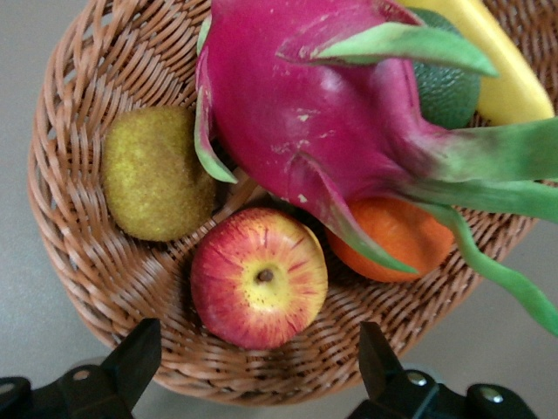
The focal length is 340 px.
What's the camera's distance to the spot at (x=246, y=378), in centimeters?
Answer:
Looks like 17.3 cm.
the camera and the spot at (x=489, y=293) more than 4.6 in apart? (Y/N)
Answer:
Y
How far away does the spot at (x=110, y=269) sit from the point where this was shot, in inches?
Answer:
Its depth is about 6.3 in.
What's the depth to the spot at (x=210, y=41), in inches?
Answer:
Close to 5.9 in.
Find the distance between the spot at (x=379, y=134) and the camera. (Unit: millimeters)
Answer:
Approximately 136 mm.
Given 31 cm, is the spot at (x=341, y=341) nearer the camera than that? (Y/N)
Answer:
Y
